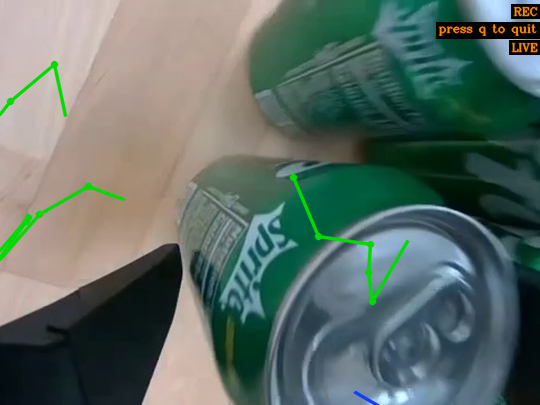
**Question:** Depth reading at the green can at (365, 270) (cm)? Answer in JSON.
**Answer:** {"answer_cm": 6.7}

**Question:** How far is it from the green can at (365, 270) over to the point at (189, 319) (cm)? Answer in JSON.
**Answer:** {"answer_cm": 13.6}

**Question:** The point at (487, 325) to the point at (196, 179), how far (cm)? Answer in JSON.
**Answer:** {"answer_cm": 12.0}

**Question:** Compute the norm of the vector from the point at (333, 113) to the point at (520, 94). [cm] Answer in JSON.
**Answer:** {"answer_cm": 5.6}

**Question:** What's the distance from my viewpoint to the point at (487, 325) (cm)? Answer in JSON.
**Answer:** {"answer_cm": 7.7}

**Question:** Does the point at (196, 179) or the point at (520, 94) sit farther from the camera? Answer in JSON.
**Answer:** {"answer": "point at (196, 179)"}

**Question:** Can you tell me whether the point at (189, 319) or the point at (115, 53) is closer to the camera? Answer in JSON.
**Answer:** {"answer": "point at (115, 53)"}

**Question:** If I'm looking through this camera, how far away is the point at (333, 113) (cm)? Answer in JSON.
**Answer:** {"answer_cm": 12.1}

